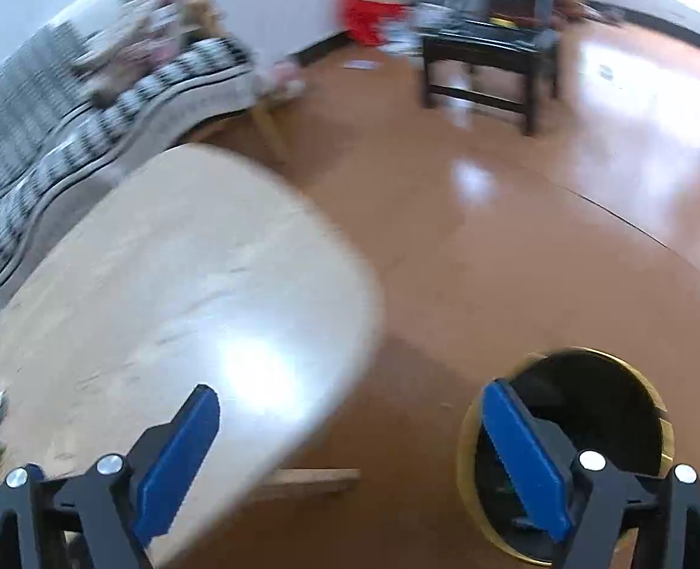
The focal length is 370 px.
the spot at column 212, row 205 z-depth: 36 centimetres
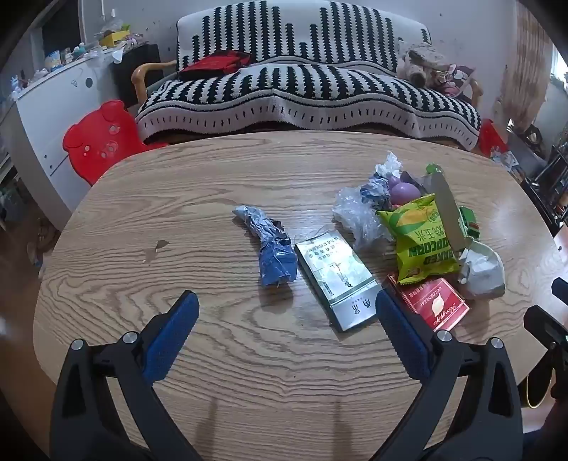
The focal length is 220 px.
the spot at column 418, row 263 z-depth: 18 centimetres
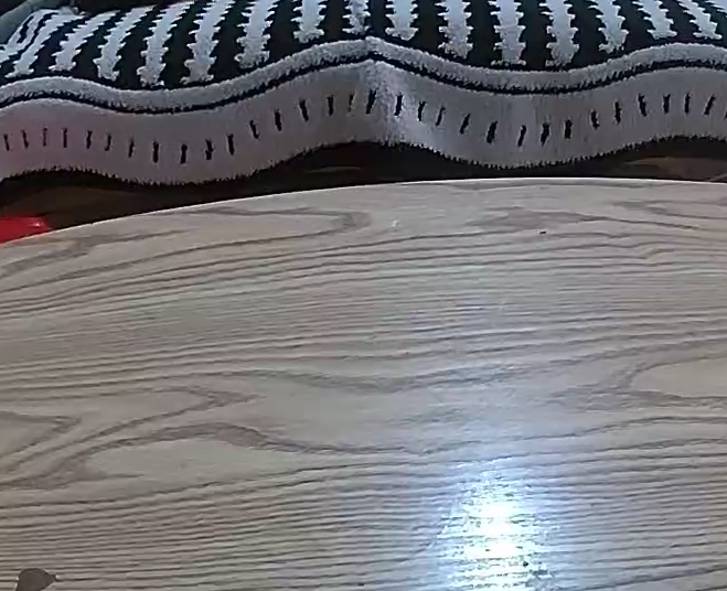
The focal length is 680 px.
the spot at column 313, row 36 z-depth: 76 centimetres
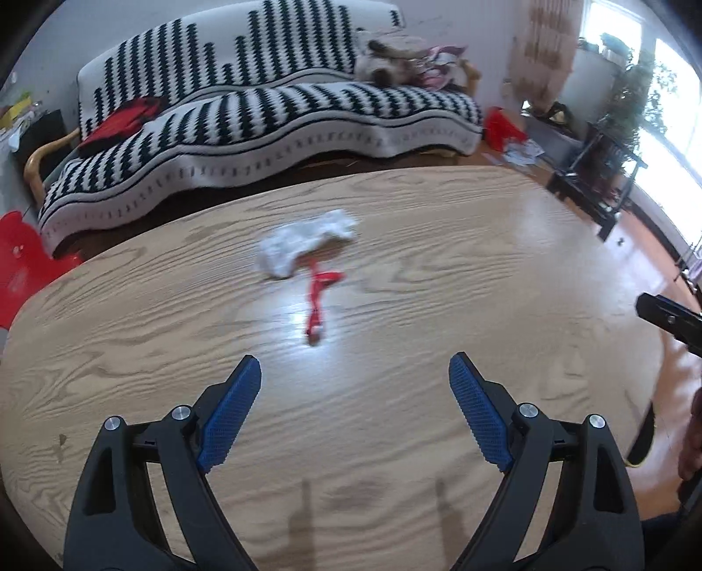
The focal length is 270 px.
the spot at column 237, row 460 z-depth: 16 centimetres
